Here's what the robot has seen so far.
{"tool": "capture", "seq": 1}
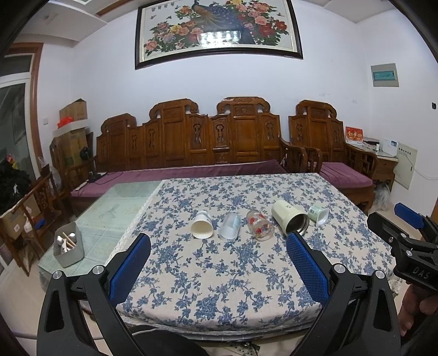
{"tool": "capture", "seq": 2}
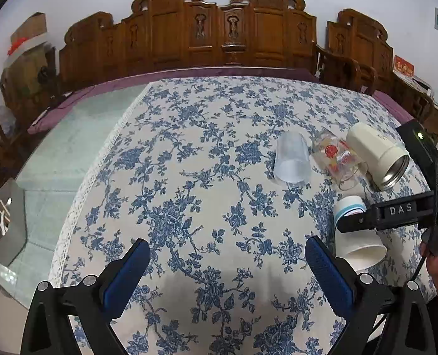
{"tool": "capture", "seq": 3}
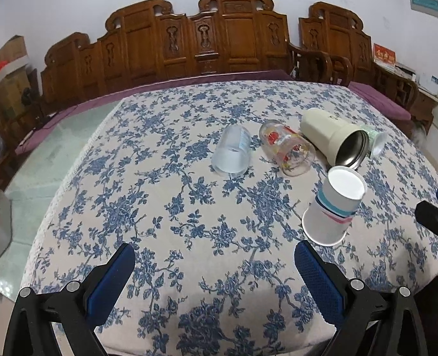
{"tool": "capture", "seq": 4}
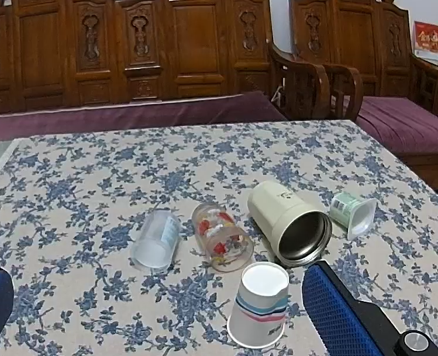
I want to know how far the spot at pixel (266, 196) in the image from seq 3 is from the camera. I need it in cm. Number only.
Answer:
29.1
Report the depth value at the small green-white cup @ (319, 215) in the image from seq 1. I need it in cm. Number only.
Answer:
50.2
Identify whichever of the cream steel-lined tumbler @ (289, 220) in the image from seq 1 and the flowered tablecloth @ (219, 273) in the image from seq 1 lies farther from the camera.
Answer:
cream steel-lined tumbler
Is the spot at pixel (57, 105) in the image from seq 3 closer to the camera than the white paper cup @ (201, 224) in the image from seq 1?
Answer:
no
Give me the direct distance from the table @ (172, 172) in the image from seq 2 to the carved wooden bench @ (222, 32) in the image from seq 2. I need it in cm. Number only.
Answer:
122.4
